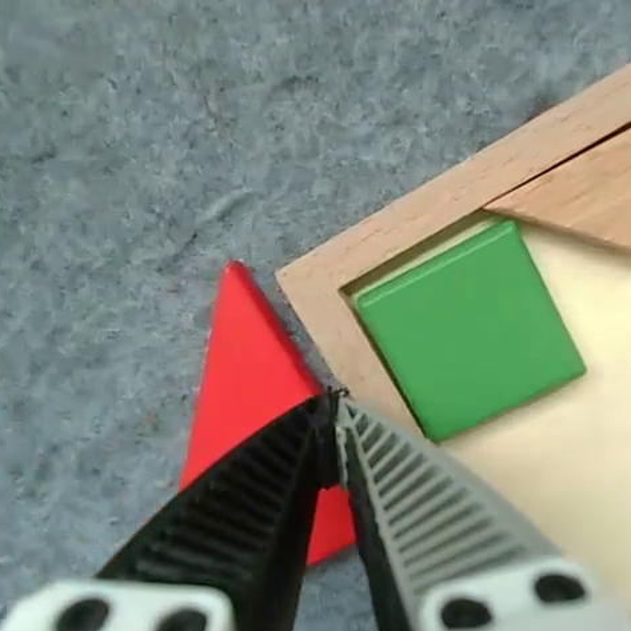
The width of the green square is 36mm.
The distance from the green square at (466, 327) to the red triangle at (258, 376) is 46mm.
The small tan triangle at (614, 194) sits 117mm from the camera.
